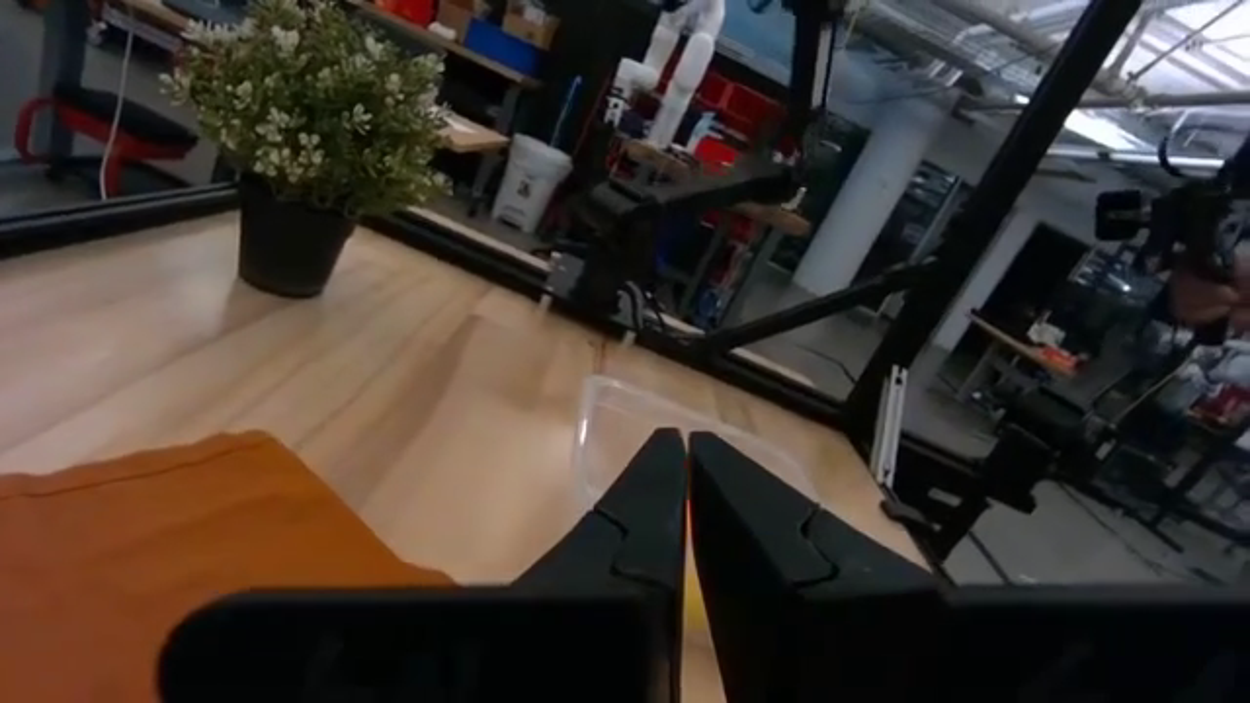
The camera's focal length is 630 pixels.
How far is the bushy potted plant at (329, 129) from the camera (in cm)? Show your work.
Real size ~ 14.9 cm
Opposite edges: (237, 167), (436, 86)
Size in the image = sqrt((436 - 237)**2 + (167 - 86)**2) = 215 px
Distance = focal length * real size / size in the image = 630 * 14.9 / 215 = 43.7 cm
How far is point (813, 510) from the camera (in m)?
0.075
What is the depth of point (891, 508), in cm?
64.1
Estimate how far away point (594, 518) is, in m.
0.073
